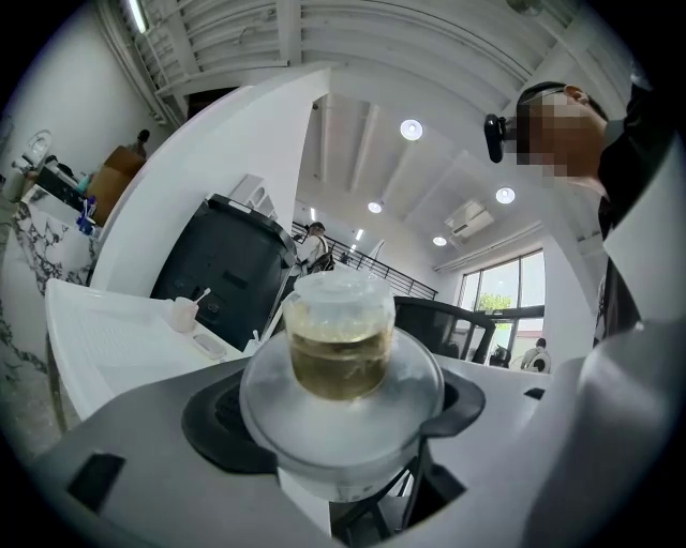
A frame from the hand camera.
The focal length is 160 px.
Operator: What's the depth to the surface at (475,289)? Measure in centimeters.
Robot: 459.4
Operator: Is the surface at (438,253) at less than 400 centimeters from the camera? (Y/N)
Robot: N
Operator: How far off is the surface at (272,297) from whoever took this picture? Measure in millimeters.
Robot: 845
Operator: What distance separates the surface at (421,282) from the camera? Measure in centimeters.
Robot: 612.8
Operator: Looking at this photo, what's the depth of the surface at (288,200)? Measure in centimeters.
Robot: 310.2
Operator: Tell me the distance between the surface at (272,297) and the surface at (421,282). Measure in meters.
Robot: 6.429
